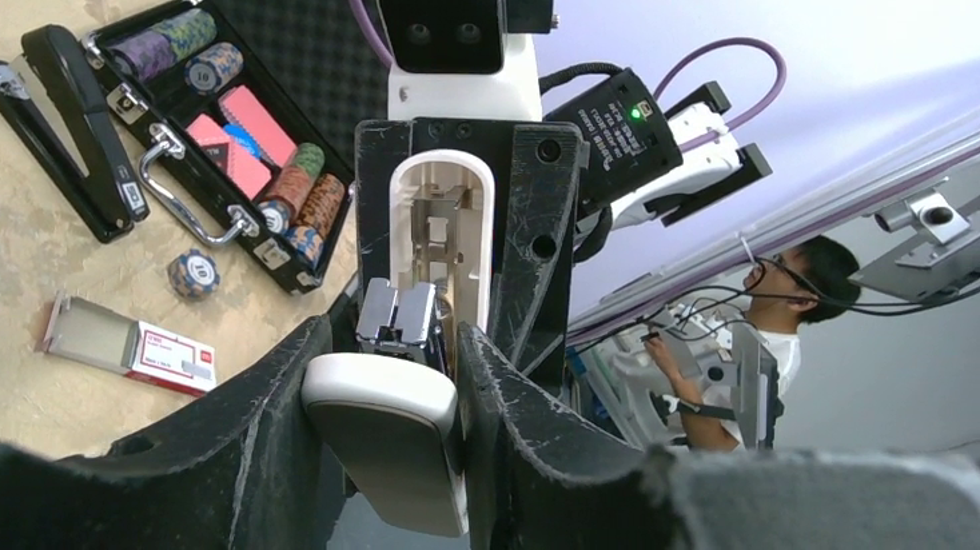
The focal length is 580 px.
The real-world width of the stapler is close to 6 cm.
